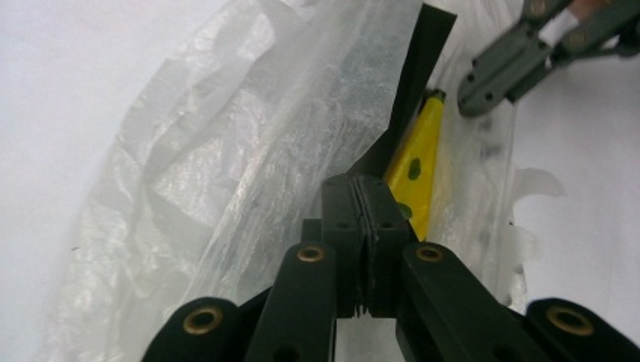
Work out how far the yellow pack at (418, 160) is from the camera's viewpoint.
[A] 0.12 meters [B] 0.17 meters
[B]
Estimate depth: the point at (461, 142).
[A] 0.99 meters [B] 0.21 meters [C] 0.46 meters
[B]
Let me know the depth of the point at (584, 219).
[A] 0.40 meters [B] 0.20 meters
[B]
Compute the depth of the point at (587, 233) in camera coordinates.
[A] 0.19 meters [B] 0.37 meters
[A]
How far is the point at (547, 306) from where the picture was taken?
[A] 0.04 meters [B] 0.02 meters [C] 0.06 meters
[C]
